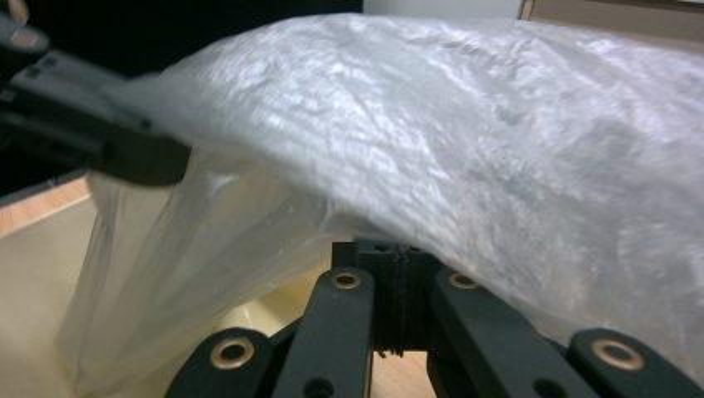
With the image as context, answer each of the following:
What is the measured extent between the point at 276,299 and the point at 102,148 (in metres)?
0.24

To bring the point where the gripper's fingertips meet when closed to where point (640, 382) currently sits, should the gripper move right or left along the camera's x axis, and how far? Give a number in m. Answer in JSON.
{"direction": "right", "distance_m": 0.030}

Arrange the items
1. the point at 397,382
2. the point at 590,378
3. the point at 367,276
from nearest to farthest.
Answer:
the point at 590,378 < the point at 367,276 < the point at 397,382

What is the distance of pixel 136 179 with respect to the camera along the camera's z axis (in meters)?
0.10

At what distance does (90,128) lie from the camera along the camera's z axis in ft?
0.30

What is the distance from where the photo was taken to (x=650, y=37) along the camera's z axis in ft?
3.52

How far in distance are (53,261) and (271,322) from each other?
0.514 ft

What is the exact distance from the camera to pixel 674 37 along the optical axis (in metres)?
1.04

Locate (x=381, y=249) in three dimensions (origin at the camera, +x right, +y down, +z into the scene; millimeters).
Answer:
(7, 12, 83)

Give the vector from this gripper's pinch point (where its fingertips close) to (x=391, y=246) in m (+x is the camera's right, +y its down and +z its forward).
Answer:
(0.001, 0.005, -0.028)

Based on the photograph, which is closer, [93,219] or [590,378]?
[590,378]

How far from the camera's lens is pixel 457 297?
6.6 cm

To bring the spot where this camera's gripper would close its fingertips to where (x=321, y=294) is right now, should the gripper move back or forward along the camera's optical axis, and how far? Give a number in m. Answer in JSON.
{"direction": "back", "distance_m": 0.045}

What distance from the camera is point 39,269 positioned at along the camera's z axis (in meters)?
0.19

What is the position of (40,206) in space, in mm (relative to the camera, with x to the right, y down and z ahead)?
(-355, 9, 409)

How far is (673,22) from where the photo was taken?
102.3 cm

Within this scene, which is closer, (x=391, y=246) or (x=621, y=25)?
(x=391, y=246)

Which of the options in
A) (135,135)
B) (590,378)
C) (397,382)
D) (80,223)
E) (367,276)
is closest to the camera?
(590,378)

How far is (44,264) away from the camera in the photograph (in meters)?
0.19

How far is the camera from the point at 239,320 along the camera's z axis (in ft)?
0.98

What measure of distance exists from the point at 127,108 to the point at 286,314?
0.24m

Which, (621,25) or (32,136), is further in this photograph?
(621,25)

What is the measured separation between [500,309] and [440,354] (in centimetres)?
1.8

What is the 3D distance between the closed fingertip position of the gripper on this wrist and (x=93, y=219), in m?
0.18

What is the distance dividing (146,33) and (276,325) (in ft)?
2.61

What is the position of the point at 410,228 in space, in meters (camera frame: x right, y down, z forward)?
(0.014, 0.007, 0.084)
